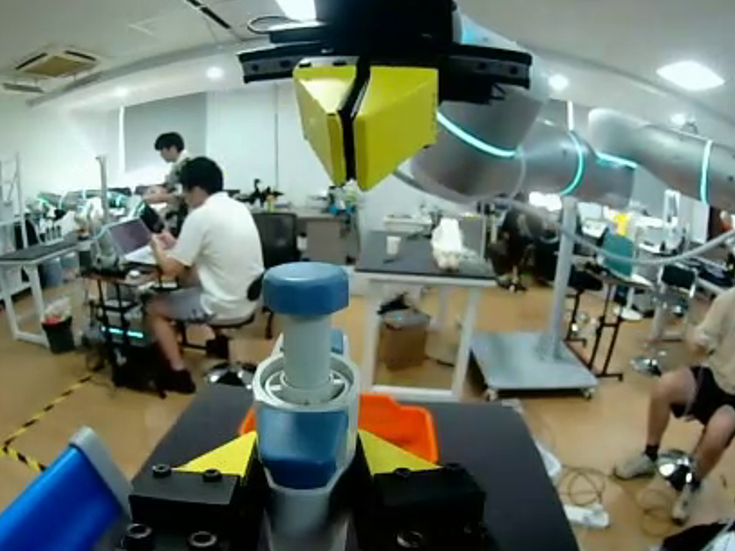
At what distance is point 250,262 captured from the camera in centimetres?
191.2

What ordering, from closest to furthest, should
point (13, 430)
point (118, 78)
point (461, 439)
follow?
point (461, 439), point (13, 430), point (118, 78)

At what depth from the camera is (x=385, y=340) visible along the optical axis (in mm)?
2405

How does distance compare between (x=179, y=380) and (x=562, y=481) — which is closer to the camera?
(x=562, y=481)

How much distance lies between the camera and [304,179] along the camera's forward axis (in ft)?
16.841

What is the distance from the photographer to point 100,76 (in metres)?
3.128

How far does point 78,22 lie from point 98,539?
342.2 centimetres

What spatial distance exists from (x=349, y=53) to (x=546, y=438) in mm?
2078

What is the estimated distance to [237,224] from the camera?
1.838 m

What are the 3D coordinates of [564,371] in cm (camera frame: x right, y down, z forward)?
(130.6, 59.5, 221.9)

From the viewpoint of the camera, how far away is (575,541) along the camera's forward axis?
1.322ft

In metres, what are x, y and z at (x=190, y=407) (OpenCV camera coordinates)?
(-0.348, 0.267, 0.678)

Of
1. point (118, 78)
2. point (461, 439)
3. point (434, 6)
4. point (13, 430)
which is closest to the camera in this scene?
point (434, 6)

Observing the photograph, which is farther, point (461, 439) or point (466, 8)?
point (466, 8)

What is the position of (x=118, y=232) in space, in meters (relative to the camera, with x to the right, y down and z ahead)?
(-1.481, -0.279, 1.946)

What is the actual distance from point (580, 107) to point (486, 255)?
2972mm

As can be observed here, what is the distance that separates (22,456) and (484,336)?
3.004 meters

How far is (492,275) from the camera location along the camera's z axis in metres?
1.812

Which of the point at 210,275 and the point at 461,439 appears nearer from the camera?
the point at 461,439

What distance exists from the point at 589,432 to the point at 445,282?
121.6 centimetres

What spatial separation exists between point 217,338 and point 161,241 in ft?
2.480

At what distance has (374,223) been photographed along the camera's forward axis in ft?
17.180

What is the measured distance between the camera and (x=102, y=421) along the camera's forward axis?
61.66 inches
